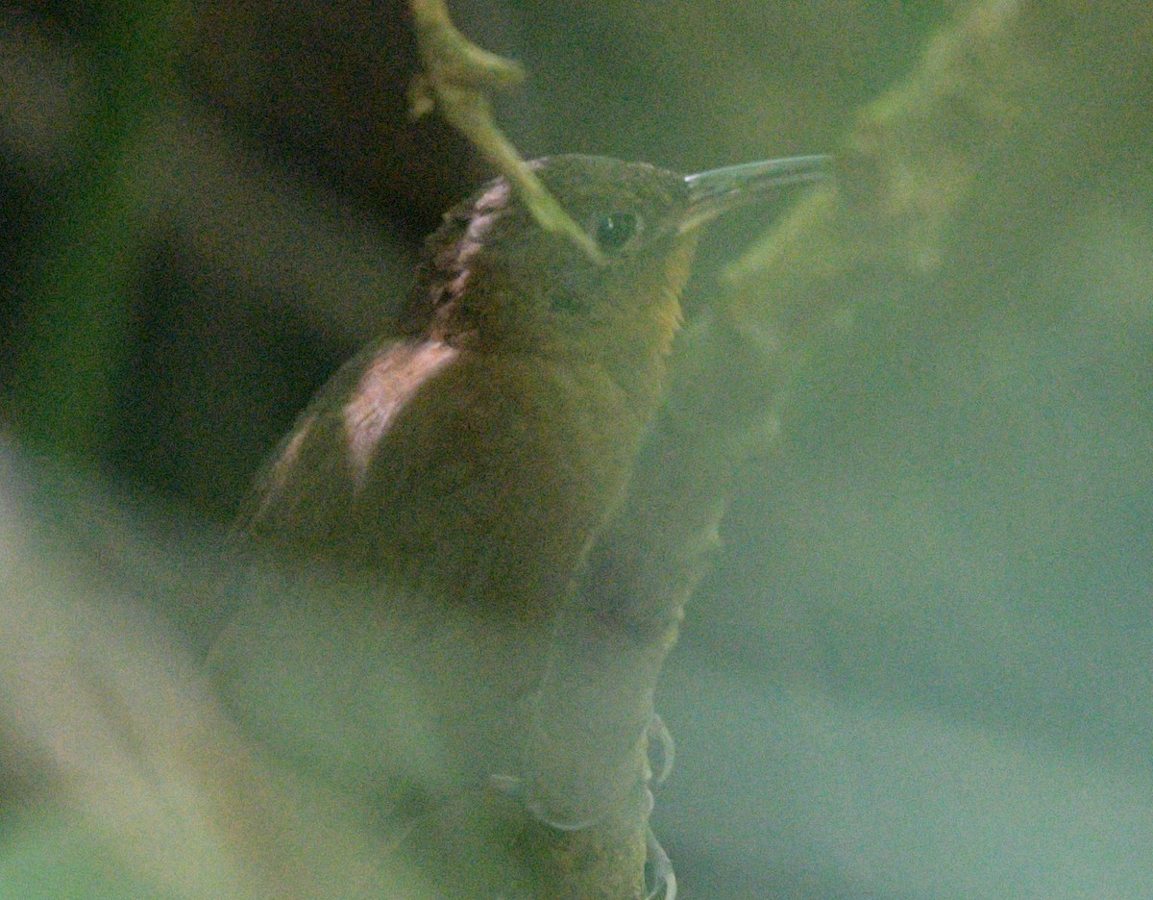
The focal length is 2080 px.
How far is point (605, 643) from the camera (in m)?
0.174
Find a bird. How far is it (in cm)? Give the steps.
Pixel: (471, 468)
Edges: (300, 755), (646, 163)
Size in the image = √((646 − 300)² + (755 − 163)²) = 686 px
Physical size ≈ 8.0 cm
Depth = focal length × physical size ÷ size in the image = 2080 × 8.0 ÷ 686 = 24.3 cm
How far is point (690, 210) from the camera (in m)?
0.250
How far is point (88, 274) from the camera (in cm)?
24.6
